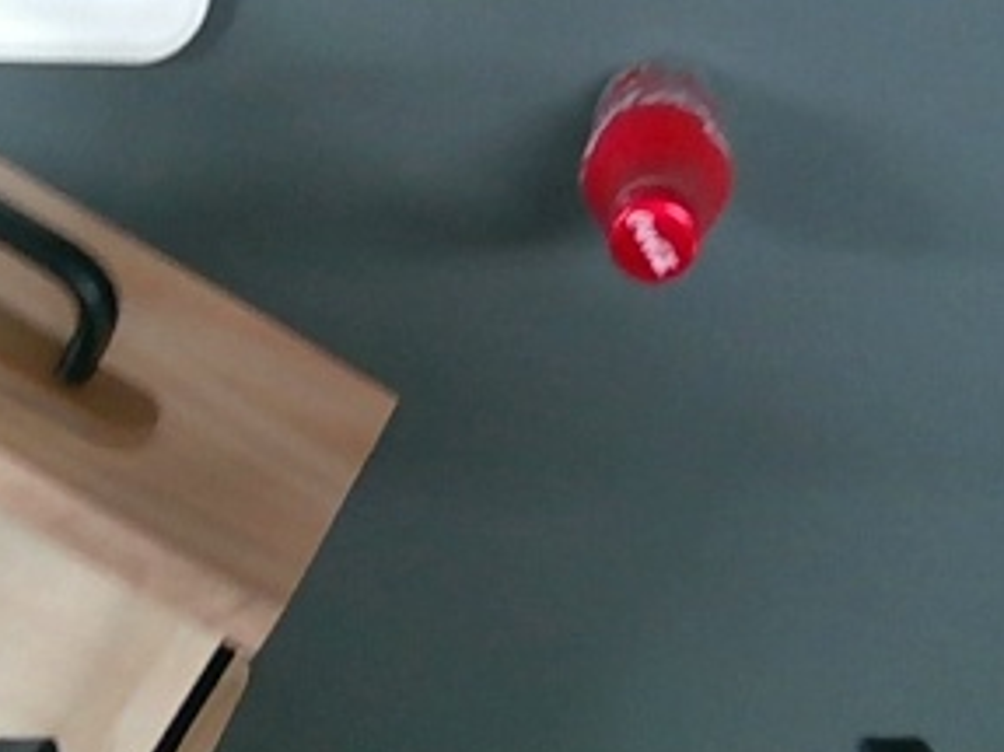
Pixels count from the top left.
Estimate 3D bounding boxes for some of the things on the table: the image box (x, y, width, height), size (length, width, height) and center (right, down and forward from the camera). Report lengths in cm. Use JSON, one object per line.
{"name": "red bottle", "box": [581, 63, 154, 220], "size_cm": [4.5, 4.3, 18.6], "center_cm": [5.5, -8.7, 48.1]}

